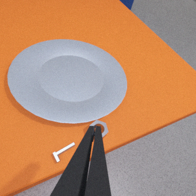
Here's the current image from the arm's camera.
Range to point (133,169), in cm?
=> About 94.2 cm.
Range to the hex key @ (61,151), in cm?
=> About 23.8 cm.
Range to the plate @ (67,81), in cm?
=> About 33.5 cm.
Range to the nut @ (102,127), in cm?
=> About 27.3 cm.
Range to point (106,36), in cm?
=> About 49.6 cm.
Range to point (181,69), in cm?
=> About 46.5 cm.
